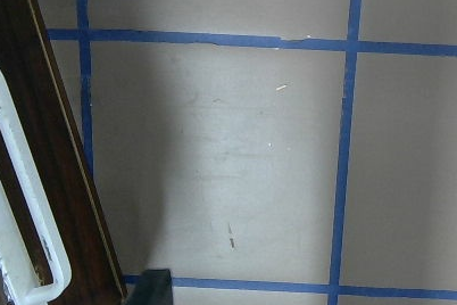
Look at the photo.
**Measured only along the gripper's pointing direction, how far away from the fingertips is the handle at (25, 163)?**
The forward offset of the handle at (25, 163) from the gripper's fingertips along the approach axis is 7 inches.

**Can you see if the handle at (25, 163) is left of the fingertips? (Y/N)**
Y

